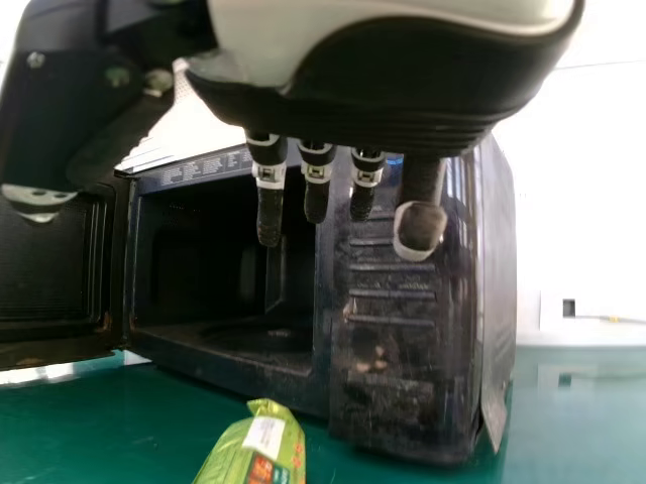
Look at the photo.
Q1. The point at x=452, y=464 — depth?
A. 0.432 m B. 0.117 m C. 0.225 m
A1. C. 0.225 m

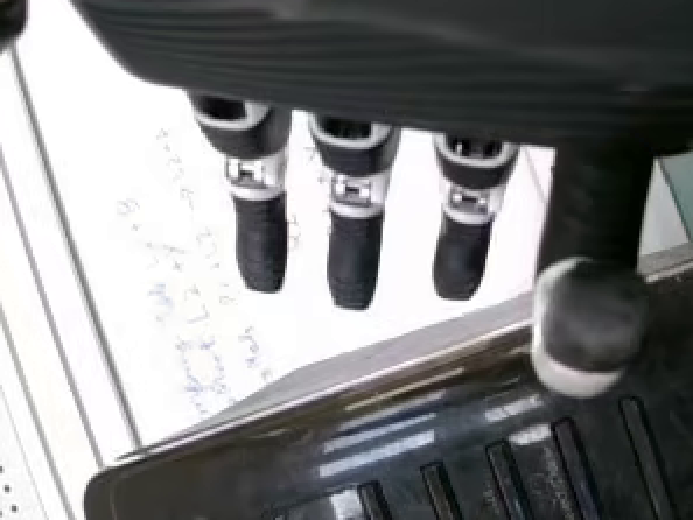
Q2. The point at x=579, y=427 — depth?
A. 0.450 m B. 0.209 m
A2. B. 0.209 m

